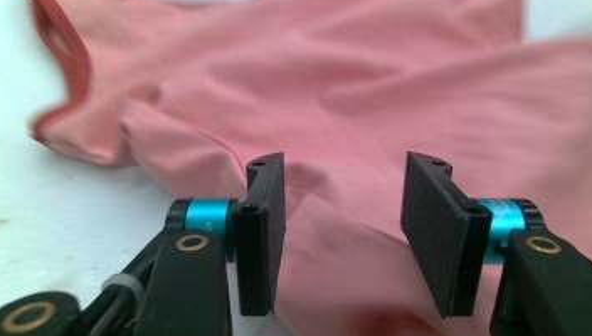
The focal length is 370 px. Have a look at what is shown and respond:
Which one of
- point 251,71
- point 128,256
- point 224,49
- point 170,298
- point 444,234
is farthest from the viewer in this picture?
point 224,49

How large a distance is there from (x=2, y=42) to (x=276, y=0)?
0.178m

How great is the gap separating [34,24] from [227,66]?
13.7 centimetres

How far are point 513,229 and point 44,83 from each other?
0.253 metres

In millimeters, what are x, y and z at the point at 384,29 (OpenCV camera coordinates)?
(60, -94, 246)

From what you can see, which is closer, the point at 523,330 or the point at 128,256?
the point at 523,330

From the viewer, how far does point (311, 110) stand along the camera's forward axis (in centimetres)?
20.6

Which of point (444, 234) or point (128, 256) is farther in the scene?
point (128, 256)

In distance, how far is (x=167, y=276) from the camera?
6.3cm

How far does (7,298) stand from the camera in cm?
15.1

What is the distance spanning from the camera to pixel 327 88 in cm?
21.5

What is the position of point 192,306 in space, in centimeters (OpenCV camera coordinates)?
(-1.6, 2.1, 5.6)

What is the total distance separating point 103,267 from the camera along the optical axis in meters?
0.160

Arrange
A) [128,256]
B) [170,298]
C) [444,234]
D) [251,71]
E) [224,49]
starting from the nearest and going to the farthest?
1. [170,298]
2. [444,234]
3. [128,256]
4. [251,71]
5. [224,49]

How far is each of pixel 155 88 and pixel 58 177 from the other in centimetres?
6.9

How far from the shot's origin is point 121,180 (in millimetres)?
186

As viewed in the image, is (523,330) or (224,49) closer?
(523,330)

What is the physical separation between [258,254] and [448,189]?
0.046 metres

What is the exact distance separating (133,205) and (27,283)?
2.01 inches

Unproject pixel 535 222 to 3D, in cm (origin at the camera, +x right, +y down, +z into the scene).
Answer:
(5.3, 1.2, 7.8)

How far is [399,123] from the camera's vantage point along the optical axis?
0.195 metres

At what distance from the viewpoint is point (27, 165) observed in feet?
0.618

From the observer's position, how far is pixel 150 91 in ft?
0.701
